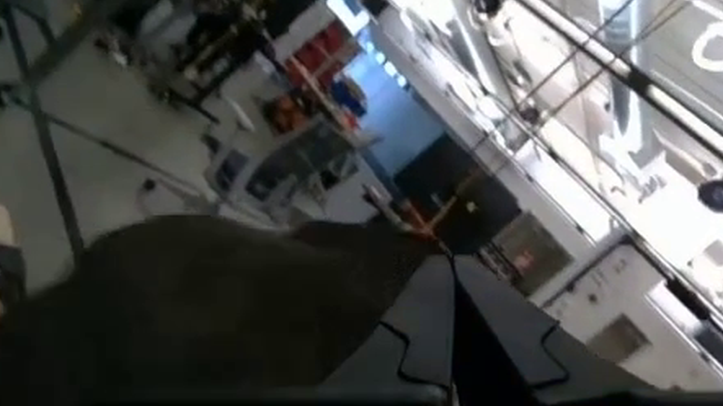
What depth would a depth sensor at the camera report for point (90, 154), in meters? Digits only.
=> 2.93
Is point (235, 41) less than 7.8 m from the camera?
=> yes
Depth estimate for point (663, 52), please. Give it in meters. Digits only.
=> 3.36
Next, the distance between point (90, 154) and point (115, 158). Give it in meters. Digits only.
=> 0.18
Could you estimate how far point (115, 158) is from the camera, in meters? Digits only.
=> 3.10
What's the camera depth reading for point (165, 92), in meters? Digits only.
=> 4.47
